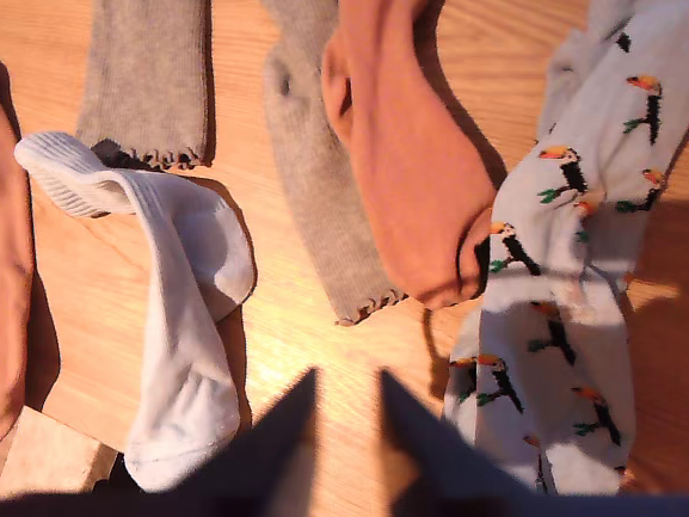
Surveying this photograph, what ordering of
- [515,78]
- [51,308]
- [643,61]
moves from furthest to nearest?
1. [51,308]
2. [515,78]
3. [643,61]

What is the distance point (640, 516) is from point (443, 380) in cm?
23.1

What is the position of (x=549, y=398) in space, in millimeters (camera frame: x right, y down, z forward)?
(94, 64, 248)

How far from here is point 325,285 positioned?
0.292m

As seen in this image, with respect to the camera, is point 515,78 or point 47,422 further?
point 47,422

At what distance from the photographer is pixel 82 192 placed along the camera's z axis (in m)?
0.291

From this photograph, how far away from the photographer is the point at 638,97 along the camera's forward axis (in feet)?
0.734

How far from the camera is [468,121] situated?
29.4 centimetres

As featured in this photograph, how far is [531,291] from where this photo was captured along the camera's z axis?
0.248 metres

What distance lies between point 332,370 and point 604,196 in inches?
6.23

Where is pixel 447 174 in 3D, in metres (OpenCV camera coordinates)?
(0.048, -0.039, 0.254)

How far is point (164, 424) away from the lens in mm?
270

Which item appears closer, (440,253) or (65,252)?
(440,253)

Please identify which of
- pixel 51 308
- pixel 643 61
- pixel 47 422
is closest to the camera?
pixel 643 61

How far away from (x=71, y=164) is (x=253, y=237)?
99 mm

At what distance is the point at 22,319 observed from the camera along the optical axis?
0.318 meters

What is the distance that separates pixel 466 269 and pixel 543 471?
0.095 m

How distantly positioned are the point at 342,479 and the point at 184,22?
0.272 meters

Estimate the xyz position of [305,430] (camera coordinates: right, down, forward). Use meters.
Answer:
(-0.007, 0.031, 0.098)

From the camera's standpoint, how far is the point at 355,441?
285 millimetres

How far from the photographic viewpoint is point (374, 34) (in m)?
0.277

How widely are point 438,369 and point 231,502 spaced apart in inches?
9.17

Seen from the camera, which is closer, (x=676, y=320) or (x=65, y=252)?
(x=676, y=320)
